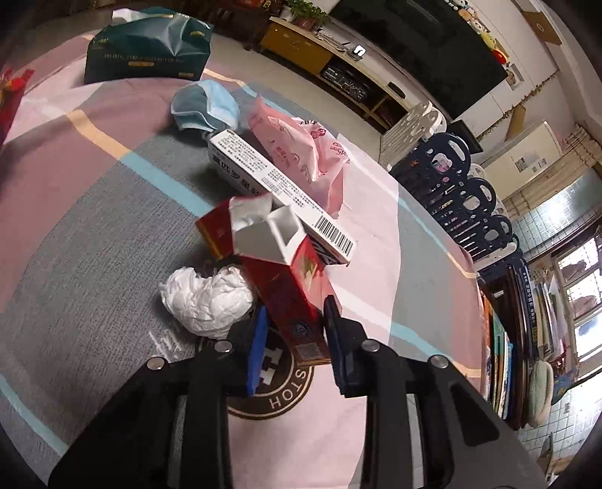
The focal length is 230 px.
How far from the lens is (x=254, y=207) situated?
0.360ft

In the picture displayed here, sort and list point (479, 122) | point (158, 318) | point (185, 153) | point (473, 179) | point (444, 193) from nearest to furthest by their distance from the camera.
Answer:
point (158, 318)
point (185, 153)
point (473, 179)
point (444, 193)
point (479, 122)

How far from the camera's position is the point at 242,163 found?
148 millimetres

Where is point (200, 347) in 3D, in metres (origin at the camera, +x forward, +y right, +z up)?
(0.117, -0.057, -0.060)

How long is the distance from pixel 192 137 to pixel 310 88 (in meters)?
1.879

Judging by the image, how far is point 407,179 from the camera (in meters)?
1.304

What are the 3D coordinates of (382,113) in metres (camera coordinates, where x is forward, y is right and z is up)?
(1.767, 0.767, 1.188)

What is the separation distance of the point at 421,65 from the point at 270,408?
2.576m

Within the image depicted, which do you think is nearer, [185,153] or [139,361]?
[139,361]

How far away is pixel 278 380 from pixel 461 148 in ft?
4.728

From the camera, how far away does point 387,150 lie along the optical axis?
1.519 meters

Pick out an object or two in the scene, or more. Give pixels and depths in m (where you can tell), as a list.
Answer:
- pink wipes packet [301,150]: 0.176 m
- round brown logo [271,380]: 0.129 m
- open red cigarette box [282,278]: 0.105 m
- blue face mask [205,105]: 0.160 m
- crumpled white tissue [207,296]: 0.101 m
- long white carton [278,192]

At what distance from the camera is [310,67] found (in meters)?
1.553

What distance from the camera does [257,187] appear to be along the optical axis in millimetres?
153

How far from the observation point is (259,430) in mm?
108

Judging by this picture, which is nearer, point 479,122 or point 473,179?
point 473,179

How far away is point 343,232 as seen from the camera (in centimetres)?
17.2

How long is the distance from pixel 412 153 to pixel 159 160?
1.358 meters
